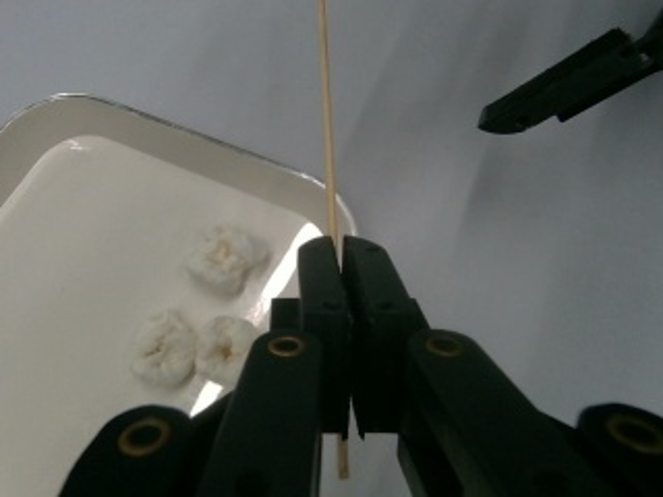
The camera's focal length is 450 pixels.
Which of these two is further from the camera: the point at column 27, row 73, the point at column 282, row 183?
the point at column 27, row 73
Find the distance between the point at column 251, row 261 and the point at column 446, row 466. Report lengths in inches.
around 4.1 inches
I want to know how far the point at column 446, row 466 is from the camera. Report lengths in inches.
around 2.6 inches
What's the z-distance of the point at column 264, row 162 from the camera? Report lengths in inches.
around 6.3 inches
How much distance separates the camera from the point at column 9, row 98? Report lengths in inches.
around 7.6 inches
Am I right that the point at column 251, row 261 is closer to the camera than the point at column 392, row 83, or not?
yes
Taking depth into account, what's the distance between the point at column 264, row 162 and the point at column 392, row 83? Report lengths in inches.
around 3.0 inches
